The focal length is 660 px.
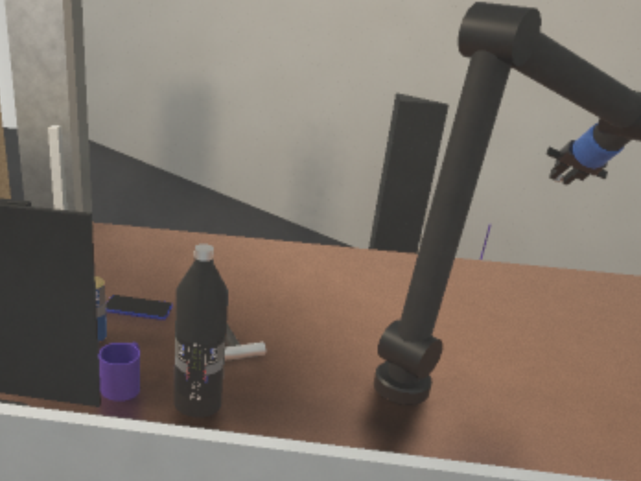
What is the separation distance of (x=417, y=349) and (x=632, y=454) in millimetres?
403

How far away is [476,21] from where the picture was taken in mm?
1058

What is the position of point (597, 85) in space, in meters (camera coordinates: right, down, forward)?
(0.441, -0.247, 1.185)

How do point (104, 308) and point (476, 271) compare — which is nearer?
point (104, 308)

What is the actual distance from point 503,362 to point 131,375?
2.538 ft

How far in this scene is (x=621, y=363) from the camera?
148.9 cm

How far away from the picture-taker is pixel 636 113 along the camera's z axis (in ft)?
4.132

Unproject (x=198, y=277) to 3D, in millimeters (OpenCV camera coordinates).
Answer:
(-196, 59, 1040)

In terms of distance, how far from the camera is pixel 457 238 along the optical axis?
1.163m

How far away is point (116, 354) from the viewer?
117.8 cm

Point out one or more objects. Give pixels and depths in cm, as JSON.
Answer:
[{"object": "bottle", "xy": [199, 336], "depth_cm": 106.2}, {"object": "mug", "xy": [120, 376], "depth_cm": 111.8}, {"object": "phone", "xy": [139, 306], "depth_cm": 143.3}]

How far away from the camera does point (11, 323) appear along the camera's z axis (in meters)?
0.914

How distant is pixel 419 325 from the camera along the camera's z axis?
120.8 centimetres

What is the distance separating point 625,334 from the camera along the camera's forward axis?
161.1cm

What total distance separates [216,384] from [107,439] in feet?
1.168

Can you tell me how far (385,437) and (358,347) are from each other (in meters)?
0.284
